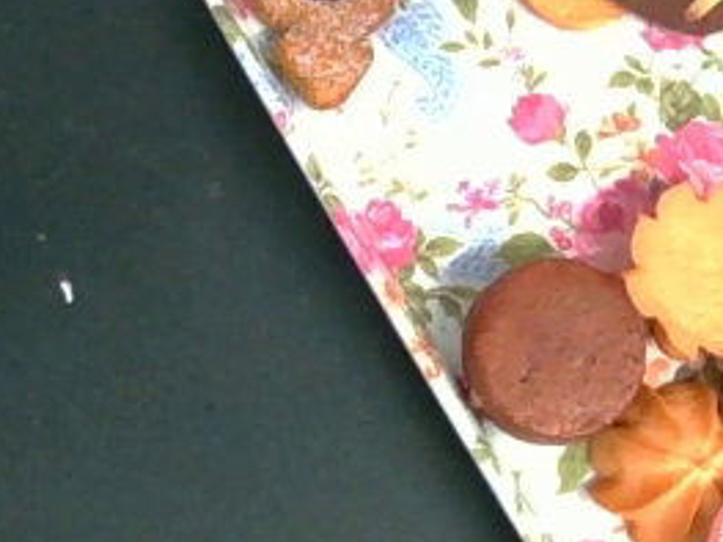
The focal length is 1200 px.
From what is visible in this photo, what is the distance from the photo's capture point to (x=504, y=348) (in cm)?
28.2

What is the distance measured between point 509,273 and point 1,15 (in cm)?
14.2

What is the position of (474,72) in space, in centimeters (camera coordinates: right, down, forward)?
(3.0, -5.2, 31.3)

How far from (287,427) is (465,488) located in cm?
4.6

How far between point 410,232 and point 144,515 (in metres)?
0.09

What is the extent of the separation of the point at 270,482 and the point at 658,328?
10.2 centimetres

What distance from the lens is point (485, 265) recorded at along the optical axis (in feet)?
0.99

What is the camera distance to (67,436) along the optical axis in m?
0.28

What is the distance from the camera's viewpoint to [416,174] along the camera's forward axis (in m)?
0.30

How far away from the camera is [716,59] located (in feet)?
1.07

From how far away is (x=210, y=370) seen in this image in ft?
0.95

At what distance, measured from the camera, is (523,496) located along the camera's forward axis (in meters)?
0.29

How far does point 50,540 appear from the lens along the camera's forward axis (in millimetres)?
276

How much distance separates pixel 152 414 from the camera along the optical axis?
0.28 meters

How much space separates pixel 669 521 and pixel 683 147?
0.323 feet

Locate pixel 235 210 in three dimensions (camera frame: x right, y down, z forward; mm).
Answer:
(-31, -15, 298)

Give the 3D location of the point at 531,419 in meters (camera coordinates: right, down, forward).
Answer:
(0.040, 0.034, 0.281)
